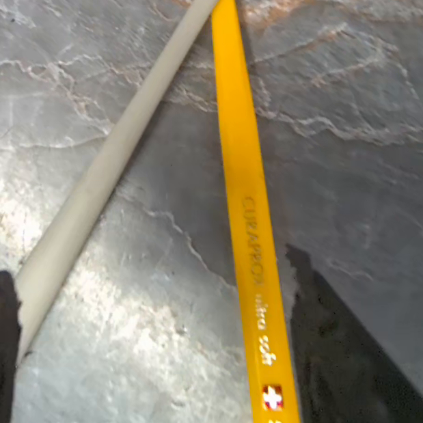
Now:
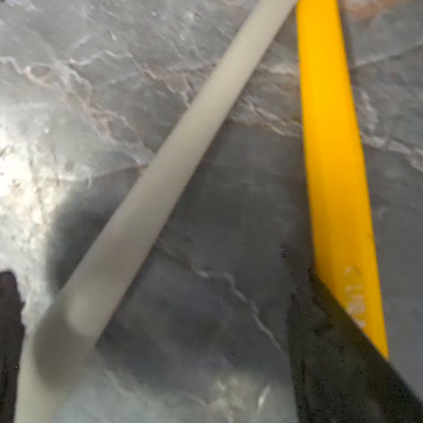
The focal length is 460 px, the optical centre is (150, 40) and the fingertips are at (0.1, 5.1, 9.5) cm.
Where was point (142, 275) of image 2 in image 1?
[104, 216]
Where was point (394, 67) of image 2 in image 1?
[280, 63]
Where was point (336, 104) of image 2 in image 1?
[238, 90]
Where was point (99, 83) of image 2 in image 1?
[79, 77]
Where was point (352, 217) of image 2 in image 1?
[251, 173]
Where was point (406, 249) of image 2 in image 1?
[293, 191]
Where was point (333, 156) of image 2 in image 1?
[236, 128]
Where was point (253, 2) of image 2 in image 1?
[180, 19]
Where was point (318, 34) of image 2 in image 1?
[225, 41]
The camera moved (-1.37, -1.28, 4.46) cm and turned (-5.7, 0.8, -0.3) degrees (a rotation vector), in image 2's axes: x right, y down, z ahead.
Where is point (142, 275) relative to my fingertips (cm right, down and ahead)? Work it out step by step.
In image 1: (104, 216)
Lens distortion: small
Without the rotation = (104, 216) rotated by (5.7, -0.8, 0.3) degrees = (98, 165)
Shift in y = 165 - 275 = -110 px
Pixels from centre = 165 - 40 = 125 px
Depth = (focal length × move down - pixels from centre × move ahead) / shift = (460 × (-1.28) - 125 × 4.46) / (-110) = (-588.8 - 557.5) / (-110) = -1146.3 / (-110) = 10.4 cm
Right of the camera ≈ -0.2 cm
Down from the camera ≈ 5.0 cm
Offset = (right, down, depth) - fingertips = (-0.2, 5.0, 10.4) - (0.1, 5.1, 9.5) = (-0.3, -0.1, 0.9) cm
Between the fingers? maybe
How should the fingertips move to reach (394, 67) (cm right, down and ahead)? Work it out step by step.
In image 1: (280, 63)
Lens distortion: small
Without the rotation = (280, 63) rotated by (5.7, -0.8, 0.3) degrees = (273, 18)
Shift in x = 273 - 394 = -121 px
Pixels from centre = 273 - 150 = 123 px
Depth = (focal length × move right - pixels from centre × move ahead) / shift = (460 × (-1.37) - 123 × 4.46) / (-121) = (-630.2 - 548.58) / (-121) = -1178.78 / (-121) = 9.7 cm
Right of the camera = (x - centre x) × depth / focal length = (394 - 150) × 9.7 / 460 = 5.1 cm
Down from the camera = (y - centre y) × depth / focal length = (67 - 40) × 9.7 / 460 = 0.6 cm
Offset = (right, down, depth) - fingertips = (5.1, 0.6, 9.7) - (0.1, 5.1, 9.5) = (5.0, -4.5, 0.2) cm
Between the fingers? no
